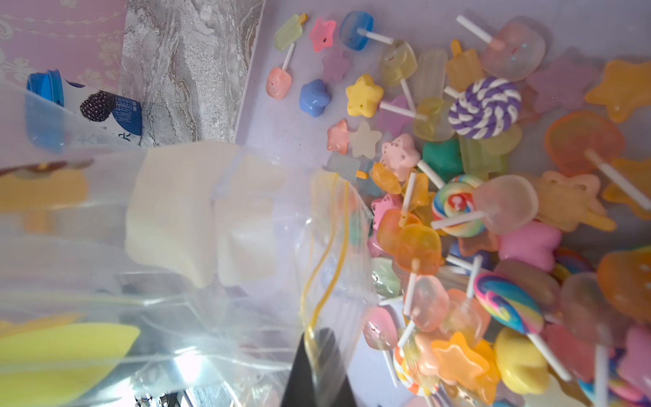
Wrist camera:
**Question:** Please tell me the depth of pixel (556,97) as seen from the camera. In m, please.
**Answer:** 0.119 metres

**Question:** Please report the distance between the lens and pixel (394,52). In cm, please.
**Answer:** 15.8 centimetres

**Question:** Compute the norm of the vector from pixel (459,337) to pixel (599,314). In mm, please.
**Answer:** 48 millimetres

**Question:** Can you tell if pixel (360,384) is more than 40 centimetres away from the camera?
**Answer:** no

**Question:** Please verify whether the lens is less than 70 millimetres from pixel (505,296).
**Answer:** no

